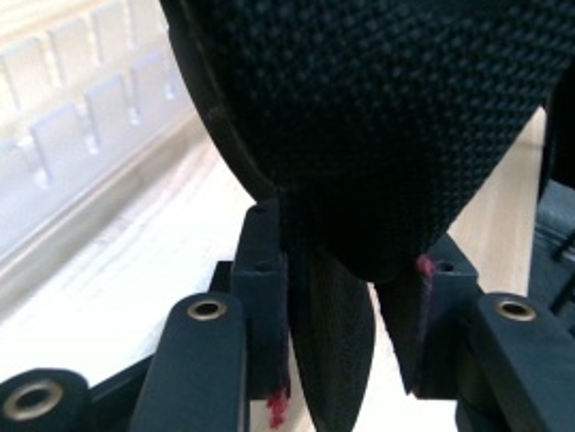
If I'm looking through this camera, how far away is the spot @ (392, 90), in centimeters? 5.5 cm.
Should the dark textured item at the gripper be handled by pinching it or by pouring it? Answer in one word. Pinching
Which of these two is further from the camera: the surface at (308, 353), the surface at (496, 319)? The surface at (308, 353).
what is distance between the surface at (409, 351) and the surface at (291, 159)
(Unit: centimeters) 4.5 cm.
So how far is the spot @ (392, 90) from the surface at (469, 300), in centimeters? 4.0 cm.
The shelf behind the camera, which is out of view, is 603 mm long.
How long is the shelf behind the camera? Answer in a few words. 603 mm
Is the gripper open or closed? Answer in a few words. Mostly closed, around dark material
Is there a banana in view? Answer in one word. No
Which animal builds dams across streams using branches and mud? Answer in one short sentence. Beavers build dams across streams.
